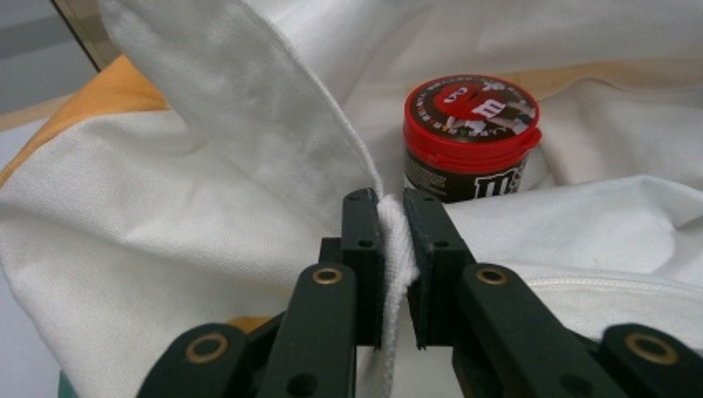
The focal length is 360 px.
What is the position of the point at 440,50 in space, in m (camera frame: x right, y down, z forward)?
(0.054, -0.091, 0.219)

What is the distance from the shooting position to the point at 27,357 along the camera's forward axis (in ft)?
0.617

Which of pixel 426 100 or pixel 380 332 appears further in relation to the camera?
pixel 426 100

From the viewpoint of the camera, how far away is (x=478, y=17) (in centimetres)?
21.4

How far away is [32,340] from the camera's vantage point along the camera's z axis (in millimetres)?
194

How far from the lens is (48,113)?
0.385m

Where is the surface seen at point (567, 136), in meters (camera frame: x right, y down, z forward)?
(0.146, -0.042, 0.242)

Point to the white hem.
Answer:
(397,241)

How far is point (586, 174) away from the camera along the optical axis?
0.227 m

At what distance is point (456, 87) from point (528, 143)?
0.049 metres

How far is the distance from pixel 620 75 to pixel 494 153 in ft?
0.463

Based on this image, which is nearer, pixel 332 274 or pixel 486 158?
pixel 332 274

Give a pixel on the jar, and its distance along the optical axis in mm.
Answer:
[471,138], 160 mm

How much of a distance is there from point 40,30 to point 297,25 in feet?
4.286

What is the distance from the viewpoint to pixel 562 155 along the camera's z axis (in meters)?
0.238

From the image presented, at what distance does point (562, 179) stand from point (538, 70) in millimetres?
73

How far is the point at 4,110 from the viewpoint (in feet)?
3.586

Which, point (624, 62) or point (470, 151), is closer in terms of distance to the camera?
point (470, 151)

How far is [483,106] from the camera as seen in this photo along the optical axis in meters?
0.173
